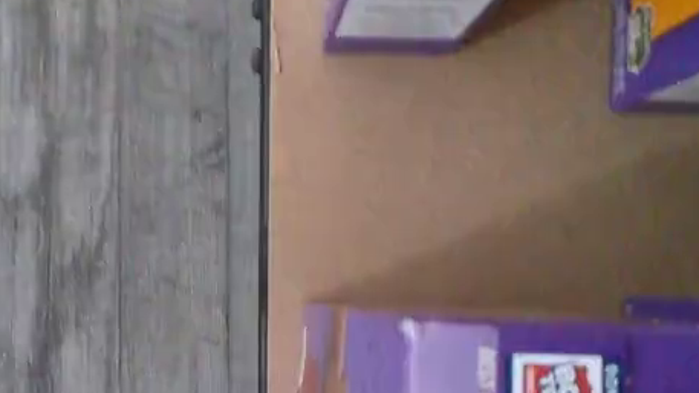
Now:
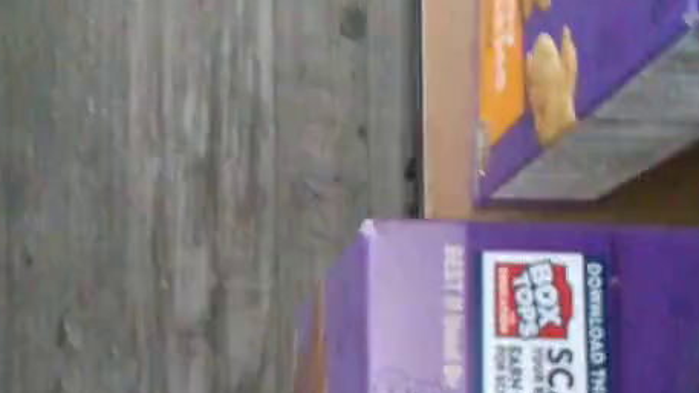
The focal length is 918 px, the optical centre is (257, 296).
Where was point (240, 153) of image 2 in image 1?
out of view
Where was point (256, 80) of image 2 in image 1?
out of view
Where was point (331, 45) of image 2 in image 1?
out of view
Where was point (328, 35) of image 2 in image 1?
out of view
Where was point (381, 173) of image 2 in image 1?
[239, 20]
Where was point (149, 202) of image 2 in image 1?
out of view
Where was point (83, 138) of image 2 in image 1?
out of view
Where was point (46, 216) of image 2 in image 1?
out of view
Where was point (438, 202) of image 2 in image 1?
[282, 43]
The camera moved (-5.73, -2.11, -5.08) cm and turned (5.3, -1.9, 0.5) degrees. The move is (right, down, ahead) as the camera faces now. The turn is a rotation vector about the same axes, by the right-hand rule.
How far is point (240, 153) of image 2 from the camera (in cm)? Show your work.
In image 1: out of view, so can't triangulate
Depth ≈ 46.5 cm
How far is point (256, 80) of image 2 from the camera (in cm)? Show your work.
In image 1: out of view, so can't triangulate
Depth ≈ 46.8 cm
